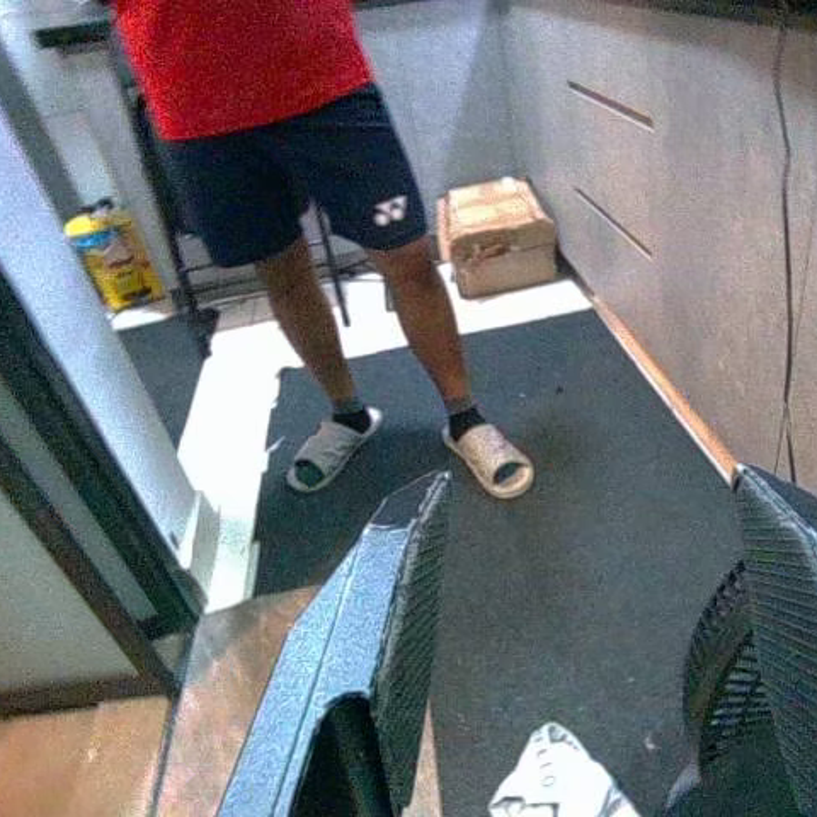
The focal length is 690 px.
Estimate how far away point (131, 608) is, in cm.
102.4
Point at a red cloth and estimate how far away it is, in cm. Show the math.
Position in the image: (269, 67)
Edge pixels: (135, 69), (368, 69)
Size in the image = 368 - 135 = 233 px
Real size ≈ 32.3 cm
Depth = focal length × real size / size in the image = 690 × 32.3 / 233 = 95.7 cm
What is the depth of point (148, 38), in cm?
92.6
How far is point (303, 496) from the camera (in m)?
1.298
